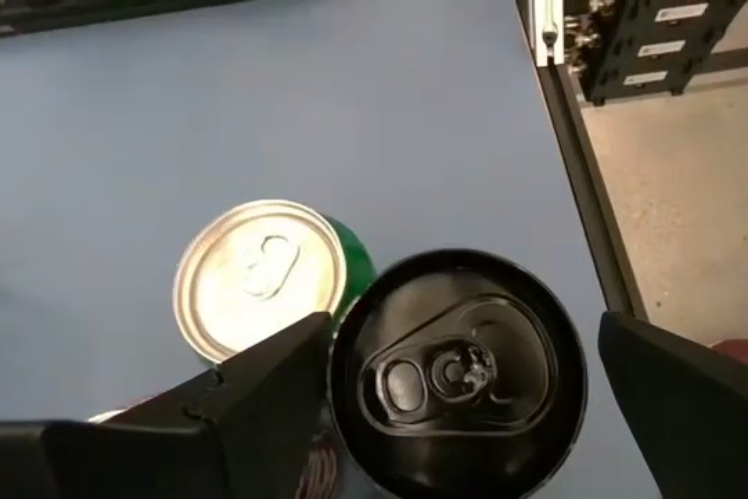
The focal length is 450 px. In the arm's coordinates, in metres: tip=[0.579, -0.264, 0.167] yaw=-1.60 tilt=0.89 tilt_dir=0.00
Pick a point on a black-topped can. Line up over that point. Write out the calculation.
Black-topped can: at (456, 374)
Where the gripper would land: (466, 332)
Offset right in the image ≈ -0.003 m
Offset up in the image ≈ -0.012 m
Image right, in the arm's axes = (cos(yaw), sin(yaw)) = (cos(-1.60), sin(-1.60)) = (-0.029, -1.000)
Image up, in the arm's axes = (-sin(yaw), cos(yaw)) = (1.000, -0.029)
Move = offset right · image right + offset up · image up = -0.003 · (-0.029, -1.000) + (-0.012) · (1.000, -0.029) = (-0.012, 0.003) m
New position = tip + move = (0.579, -0.264) + (-0.012, 0.003) = (0.567, -0.261) m
Length of the move = √((-0.012)² + 0.003²) = 0.012 m
Lined up before the move (within 0.02 m)? 0.012 < 0.02, so yes
